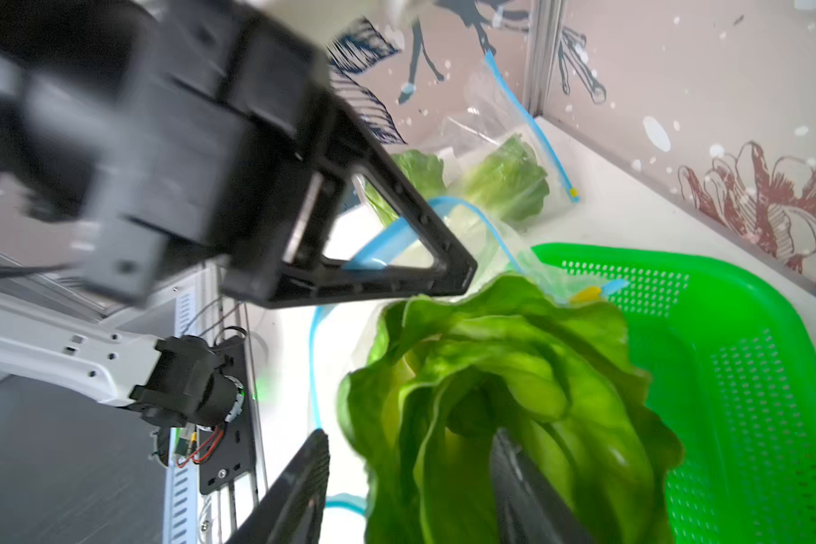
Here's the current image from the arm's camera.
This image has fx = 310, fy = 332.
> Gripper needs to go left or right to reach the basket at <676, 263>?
Right.
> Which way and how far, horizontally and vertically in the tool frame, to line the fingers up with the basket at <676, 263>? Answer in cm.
Right 29.5 centimetres, down 5.7 centimetres.
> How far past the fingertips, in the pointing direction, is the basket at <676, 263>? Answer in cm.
24.3 centimetres.
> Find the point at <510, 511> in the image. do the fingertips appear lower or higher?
Higher.
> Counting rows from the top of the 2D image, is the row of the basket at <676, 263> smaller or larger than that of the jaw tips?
Smaller.
